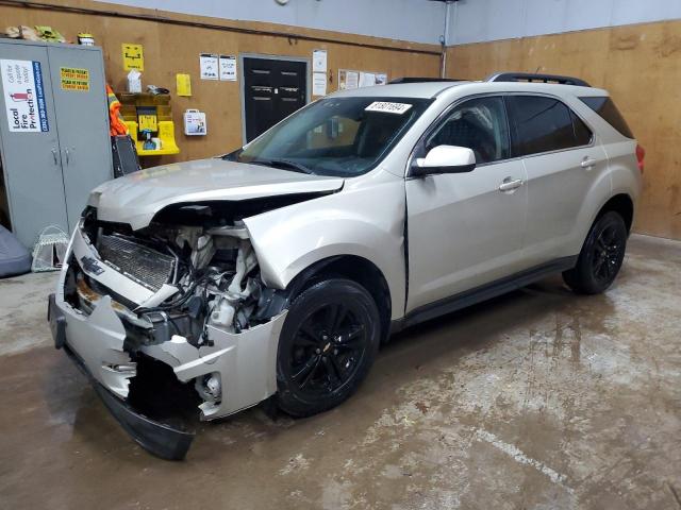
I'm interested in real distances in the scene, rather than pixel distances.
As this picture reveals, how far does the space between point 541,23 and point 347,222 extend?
18.9 ft

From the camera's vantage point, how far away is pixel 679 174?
18.6ft

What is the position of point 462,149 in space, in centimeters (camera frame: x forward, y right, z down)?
(243, 57, -50)

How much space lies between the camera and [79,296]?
2.28 m

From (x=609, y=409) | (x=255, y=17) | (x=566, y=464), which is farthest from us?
(x=255, y=17)

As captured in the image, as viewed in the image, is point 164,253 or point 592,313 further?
point 592,313

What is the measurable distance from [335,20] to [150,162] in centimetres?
296

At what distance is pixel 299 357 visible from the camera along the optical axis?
2.27 m

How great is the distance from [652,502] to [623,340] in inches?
59.4

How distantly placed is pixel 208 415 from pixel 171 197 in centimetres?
88

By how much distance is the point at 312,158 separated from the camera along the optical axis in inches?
111

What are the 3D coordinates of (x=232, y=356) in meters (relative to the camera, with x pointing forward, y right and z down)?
(1.98, -0.41, 0.39)

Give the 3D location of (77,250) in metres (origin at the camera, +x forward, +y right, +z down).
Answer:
(2.45, -1.24, -0.02)

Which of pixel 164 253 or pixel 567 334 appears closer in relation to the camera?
pixel 164 253

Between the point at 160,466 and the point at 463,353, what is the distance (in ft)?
5.81

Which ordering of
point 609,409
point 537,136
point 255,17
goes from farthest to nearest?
1. point 255,17
2. point 537,136
3. point 609,409

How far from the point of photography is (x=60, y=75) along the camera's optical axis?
15.2 feet

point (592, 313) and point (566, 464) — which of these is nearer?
point (566, 464)

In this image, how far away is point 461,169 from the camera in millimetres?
2459

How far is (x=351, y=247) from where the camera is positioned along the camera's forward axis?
7.47ft

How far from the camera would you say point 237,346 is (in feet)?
6.49

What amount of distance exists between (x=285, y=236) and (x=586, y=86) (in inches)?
113

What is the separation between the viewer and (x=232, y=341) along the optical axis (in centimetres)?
197
